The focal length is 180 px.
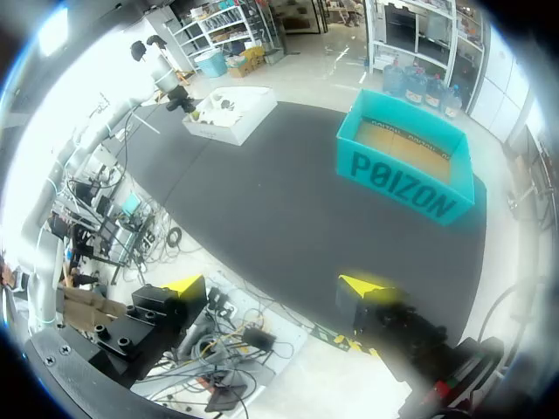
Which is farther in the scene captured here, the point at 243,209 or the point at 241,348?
the point at 241,348

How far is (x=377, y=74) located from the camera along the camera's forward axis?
184.8 cm

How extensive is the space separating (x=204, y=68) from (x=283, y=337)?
4.437 meters

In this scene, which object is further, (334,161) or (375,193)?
(334,161)

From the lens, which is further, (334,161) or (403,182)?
(334,161)

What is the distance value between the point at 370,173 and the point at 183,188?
0.677 m

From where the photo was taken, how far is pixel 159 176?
2.581 feet

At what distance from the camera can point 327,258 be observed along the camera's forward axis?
450 millimetres

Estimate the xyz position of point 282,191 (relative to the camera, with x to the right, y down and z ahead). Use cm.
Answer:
(2.7, -6.1, 56.2)

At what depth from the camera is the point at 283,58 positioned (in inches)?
103.46

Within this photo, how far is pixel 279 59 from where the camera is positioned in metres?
2.619

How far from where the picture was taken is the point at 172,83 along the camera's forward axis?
1.763 feet

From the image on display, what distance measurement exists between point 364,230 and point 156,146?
1179mm

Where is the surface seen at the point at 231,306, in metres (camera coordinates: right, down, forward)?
(-0.271, 0.618, 1.065)

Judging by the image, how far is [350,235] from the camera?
1.499ft

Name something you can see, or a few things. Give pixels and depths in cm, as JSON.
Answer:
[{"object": "teal box", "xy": [406, 167], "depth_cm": 33.1}]

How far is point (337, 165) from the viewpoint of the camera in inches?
19.70

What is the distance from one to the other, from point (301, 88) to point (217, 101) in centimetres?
178.6
